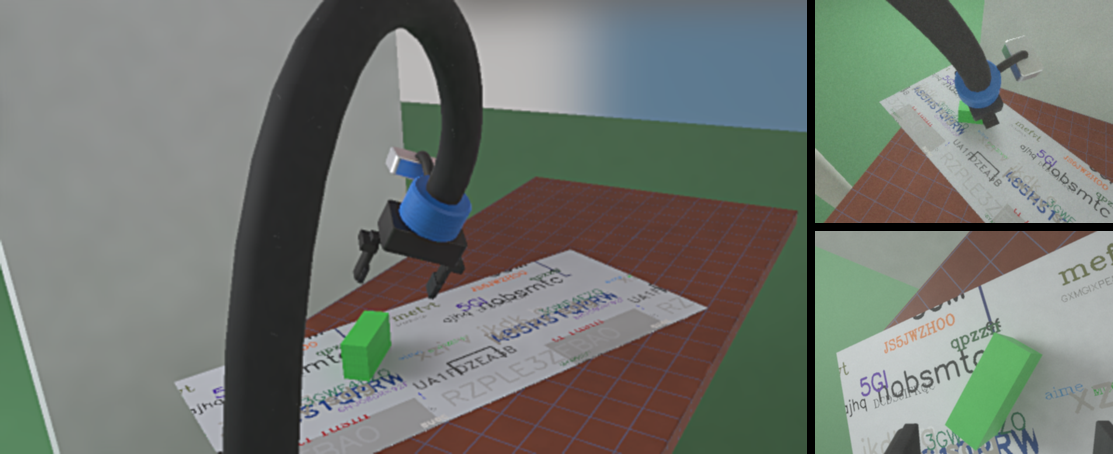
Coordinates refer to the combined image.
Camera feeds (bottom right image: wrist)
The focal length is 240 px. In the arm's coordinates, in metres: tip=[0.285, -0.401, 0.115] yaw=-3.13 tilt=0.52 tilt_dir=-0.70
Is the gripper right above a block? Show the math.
Block: pixel (992, 390)
Going straight down, the gripper lands at: (1045, 405)
Error right in the image ≈ -0.031 m
Error up in the image ≈ 0.017 m
Image right, in the arm's axes = (cos(yaw), sin(yaw)) = (cos(-3.13), sin(-3.13)) = (-1.000, -0.012)
Image up, in the arm's axes = (-sin(yaw), cos(yaw)) = (0.012, -1.000)
Move = error right × image right + error up × image up = -0.031 × (-1.000, -0.012) + 0.017 × (0.012, -1.000) = (0.031, -0.017) m
Target = tip + move = (0.285, -0.401) + (0.031, -0.017) = (0.316, -0.418) m
Distance to move = √(0.031² + (-0.017)²) = 0.035 m
Lined up (within 0.02 m)? 0.035 ≥ 0.02, so no
